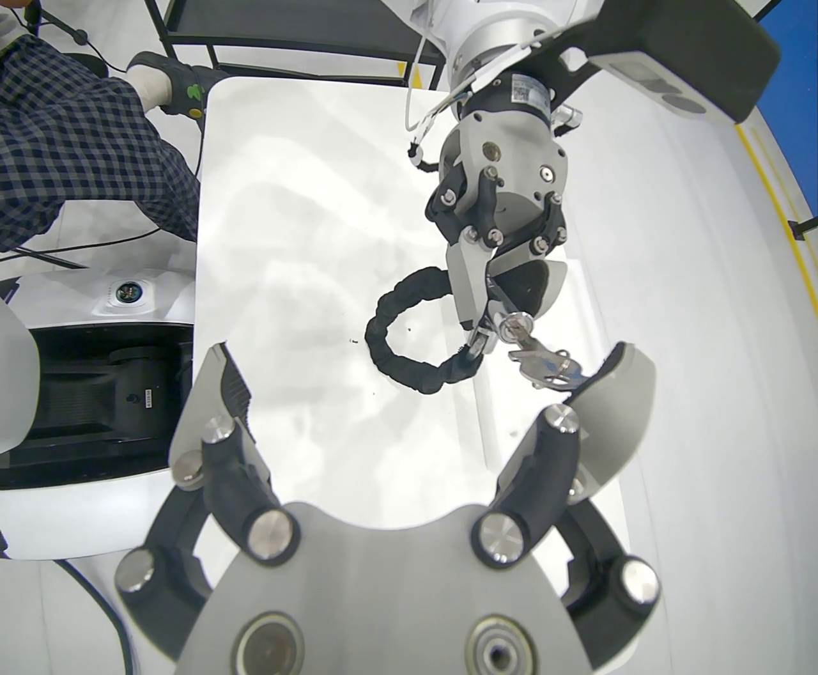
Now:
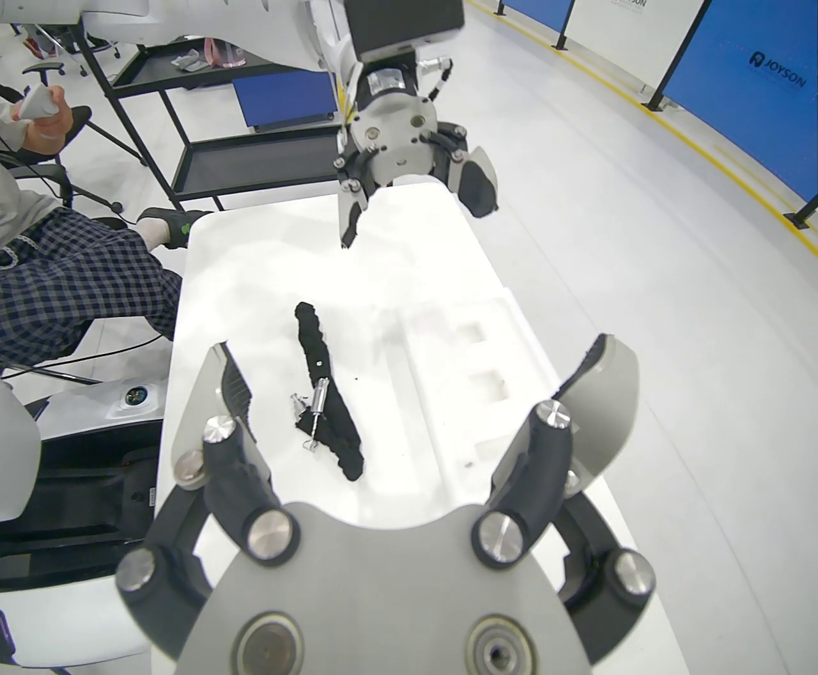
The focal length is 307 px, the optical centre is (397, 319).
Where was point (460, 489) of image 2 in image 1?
[502, 456]
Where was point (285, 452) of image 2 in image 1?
[333, 397]
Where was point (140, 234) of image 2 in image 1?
[135, 89]
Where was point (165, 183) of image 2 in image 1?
[157, 16]
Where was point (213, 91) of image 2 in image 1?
out of view
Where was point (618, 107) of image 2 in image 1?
hidden
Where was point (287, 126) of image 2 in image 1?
out of view
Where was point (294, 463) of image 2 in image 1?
[341, 409]
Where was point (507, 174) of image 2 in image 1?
hidden
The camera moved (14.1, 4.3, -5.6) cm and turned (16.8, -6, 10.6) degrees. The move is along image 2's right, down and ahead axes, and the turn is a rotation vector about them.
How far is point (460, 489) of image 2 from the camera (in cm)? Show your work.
Match in image 1: (502, 456)
Lens distortion: small
With the camera's turn undone = (502, 456) rotated by (-16.8, 6, -10.6) degrees = (605, 563)
Shift in x = 605 - 460 = 145 px
Pixels from centre = 605 - 397 = 208 px
Depth = (focal length · move right - pixels from centre · move ahead) / shift = (307 · 14.1 - 208 · (-5.6)) / 145 = (4328.7 - (-1164.8)) / 145 = 5493.5 / 145 = 37.9 cm
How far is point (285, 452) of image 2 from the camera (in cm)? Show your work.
Match in image 1: (333, 397)
Lens distortion: small
With the camera's turn undone = (333, 397) rotated by (-16.8, 6, -10.6) degrees = (386, 511)
Shift in x = 386 - 285 = 101 px
Pixels from centre = 386 - 397 = -11 px
Depth = (focal length · move right - pixels from centre · move ahead) / shift = (307 · 14.1 - (-11) · (-5.6)) / 101 = (4328.7 - 61.6) / 101 = 4267.1 / 101 = 42.2 cm
